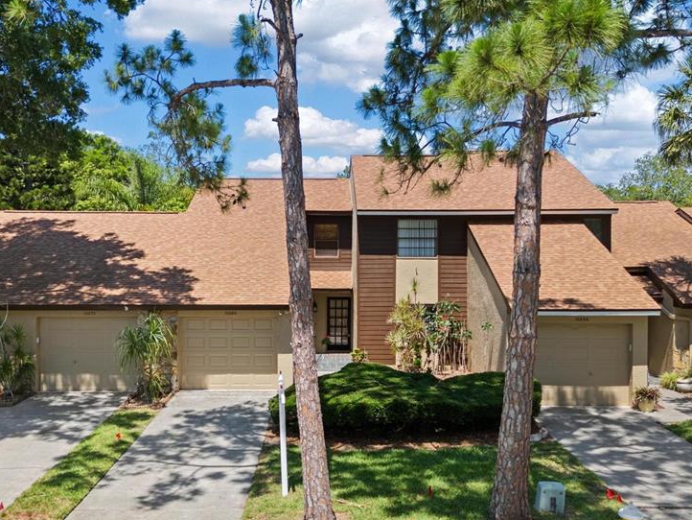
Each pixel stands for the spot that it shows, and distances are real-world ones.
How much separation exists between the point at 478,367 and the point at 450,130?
388 inches

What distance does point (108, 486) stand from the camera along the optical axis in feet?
30.9

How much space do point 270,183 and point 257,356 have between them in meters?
8.35

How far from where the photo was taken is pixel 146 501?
29.1 ft

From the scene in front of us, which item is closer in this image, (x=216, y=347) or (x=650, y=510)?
(x=650, y=510)

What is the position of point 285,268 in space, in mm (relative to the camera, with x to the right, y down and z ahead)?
(-1668, 233, 17435)

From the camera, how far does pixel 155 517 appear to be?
8263 mm

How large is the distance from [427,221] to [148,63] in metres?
11.3

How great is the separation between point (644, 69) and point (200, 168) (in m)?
6.72

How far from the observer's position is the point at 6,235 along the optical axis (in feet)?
62.8

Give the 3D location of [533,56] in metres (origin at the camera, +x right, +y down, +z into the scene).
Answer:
(1.70, -1.85, 5.94)

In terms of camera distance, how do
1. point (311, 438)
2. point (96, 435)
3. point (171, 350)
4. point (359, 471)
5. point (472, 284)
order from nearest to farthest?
point (311, 438) < point (359, 471) < point (96, 435) < point (171, 350) < point (472, 284)

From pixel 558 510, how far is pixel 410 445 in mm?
3616

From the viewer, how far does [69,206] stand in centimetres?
3752

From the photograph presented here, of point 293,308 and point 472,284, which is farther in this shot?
point 472,284

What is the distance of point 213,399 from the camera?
15200 mm

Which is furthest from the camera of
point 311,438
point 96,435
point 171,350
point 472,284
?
point 472,284

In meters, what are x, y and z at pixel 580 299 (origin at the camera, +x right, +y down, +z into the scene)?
(5.37, 0.92, 14.71)

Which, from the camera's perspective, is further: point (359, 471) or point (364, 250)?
point (364, 250)

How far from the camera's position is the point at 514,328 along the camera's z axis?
25.4 feet

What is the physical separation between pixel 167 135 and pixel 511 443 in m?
6.51

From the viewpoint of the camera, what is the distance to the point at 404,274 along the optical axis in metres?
18.8

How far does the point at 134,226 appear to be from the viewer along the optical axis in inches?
791
